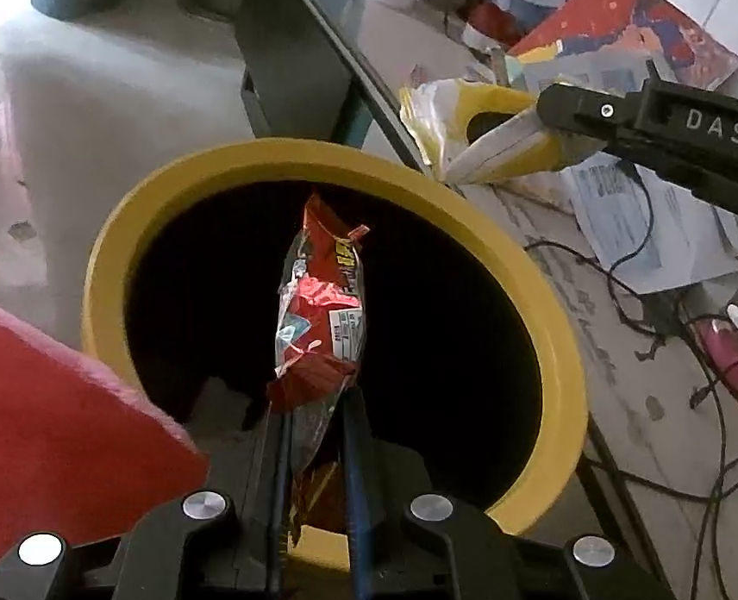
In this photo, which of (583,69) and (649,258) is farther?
(583,69)

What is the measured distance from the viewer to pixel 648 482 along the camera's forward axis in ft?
1.236

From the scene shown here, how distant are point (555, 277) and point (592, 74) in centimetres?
31.5

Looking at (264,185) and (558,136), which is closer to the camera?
(558,136)

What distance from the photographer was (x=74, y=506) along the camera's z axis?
104 mm

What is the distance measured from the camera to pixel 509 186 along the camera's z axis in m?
0.559

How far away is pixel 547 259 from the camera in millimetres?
510

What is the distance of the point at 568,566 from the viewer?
0.224ft

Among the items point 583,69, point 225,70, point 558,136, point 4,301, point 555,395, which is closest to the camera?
point 558,136

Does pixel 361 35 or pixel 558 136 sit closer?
pixel 558 136

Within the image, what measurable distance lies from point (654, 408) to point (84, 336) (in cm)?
45.7

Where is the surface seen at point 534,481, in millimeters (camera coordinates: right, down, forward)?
(83, 89, 242)

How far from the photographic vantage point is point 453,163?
0.197m

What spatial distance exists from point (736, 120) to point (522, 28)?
862 millimetres

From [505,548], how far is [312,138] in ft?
2.695

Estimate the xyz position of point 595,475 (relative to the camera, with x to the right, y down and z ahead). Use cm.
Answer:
(17.5, 13.5, 36.4)

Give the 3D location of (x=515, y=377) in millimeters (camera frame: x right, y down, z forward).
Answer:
(95, 50, 330)

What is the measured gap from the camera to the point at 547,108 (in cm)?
20.5

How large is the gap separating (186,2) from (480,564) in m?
1.955

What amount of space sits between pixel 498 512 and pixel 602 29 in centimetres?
77.0

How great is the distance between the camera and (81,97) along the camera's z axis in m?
1.107

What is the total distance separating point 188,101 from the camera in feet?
4.029

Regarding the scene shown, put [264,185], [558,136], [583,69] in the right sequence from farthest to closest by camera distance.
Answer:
[583,69] → [264,185] → [558,136]
